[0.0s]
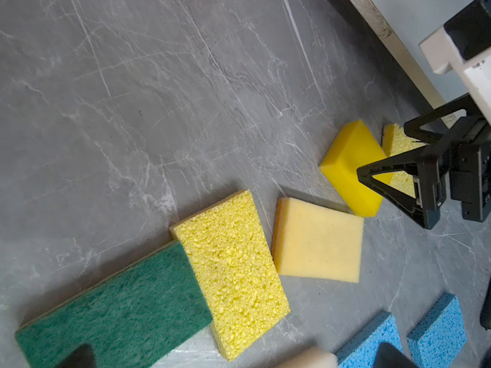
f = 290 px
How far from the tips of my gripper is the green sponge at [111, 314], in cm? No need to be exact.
13 cm.
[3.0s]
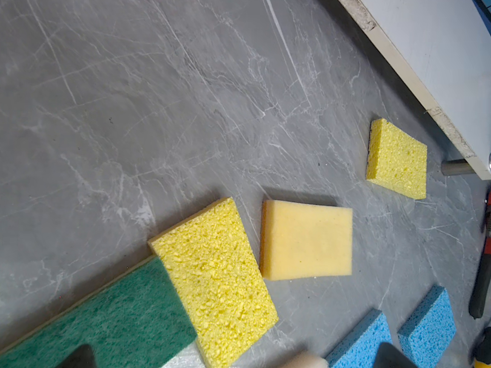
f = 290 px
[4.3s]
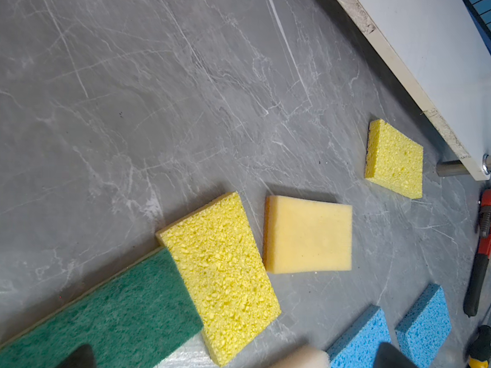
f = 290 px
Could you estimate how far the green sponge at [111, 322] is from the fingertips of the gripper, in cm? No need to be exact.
13 cm.
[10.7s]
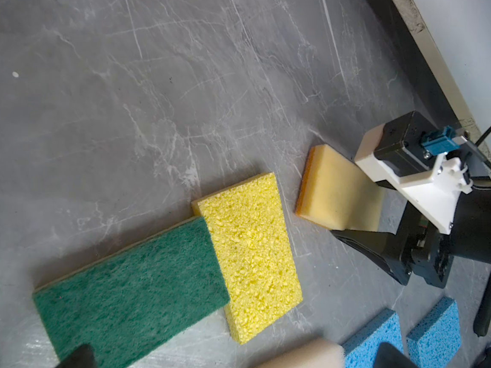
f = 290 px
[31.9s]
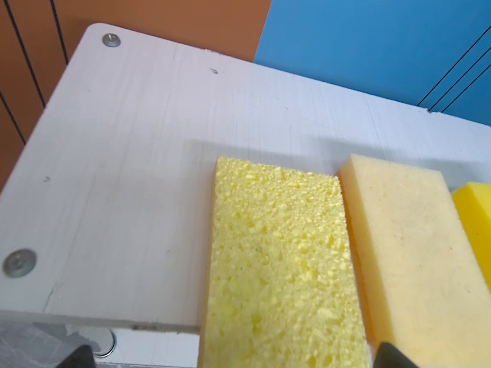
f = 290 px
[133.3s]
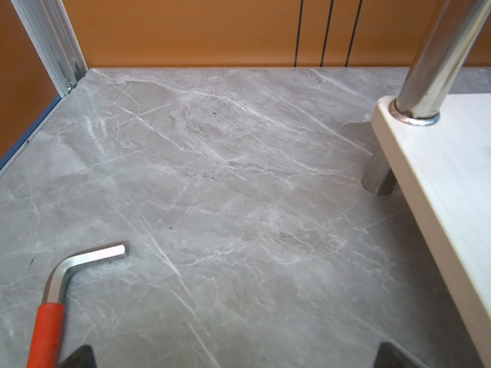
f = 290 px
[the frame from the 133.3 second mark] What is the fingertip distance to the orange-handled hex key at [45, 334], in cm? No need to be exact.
13 cm.
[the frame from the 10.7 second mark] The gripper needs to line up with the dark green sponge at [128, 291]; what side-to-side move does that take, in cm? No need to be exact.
7 cm to the left.
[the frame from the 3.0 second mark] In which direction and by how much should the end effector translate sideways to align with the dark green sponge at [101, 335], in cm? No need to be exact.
9 cm to the left.
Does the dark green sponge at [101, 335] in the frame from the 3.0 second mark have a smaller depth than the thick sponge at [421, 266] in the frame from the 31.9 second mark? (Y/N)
N.
